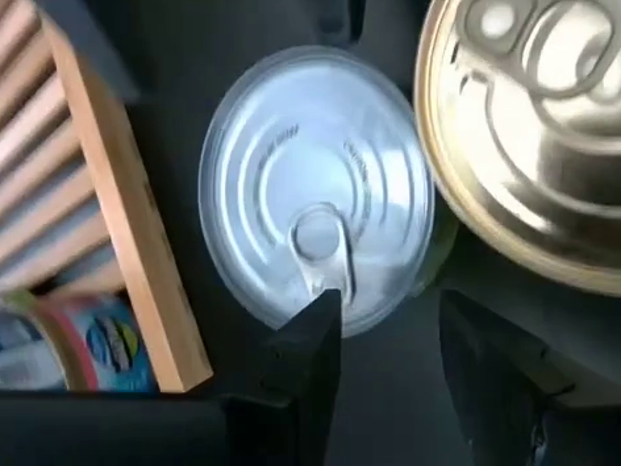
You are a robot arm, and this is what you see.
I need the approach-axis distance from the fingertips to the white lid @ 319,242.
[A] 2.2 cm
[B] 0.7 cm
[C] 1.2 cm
[A]
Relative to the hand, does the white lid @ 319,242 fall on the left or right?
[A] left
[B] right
[A]
